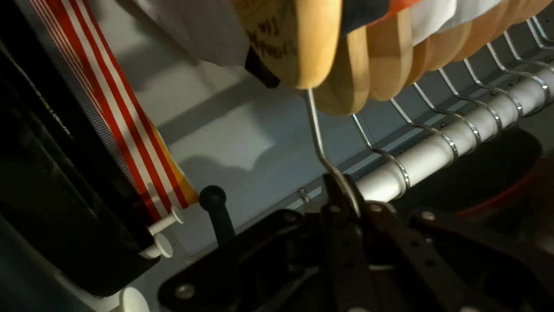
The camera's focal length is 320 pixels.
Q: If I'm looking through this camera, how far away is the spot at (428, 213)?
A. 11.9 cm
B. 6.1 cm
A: A
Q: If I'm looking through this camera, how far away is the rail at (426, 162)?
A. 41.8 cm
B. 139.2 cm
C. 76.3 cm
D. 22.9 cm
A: D
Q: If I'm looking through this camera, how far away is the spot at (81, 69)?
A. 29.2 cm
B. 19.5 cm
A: A
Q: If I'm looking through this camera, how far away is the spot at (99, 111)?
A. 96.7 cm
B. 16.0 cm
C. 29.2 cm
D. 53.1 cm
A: C
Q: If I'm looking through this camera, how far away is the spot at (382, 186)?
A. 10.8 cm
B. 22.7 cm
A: B
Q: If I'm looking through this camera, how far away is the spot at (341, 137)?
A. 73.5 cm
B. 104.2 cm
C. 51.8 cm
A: C
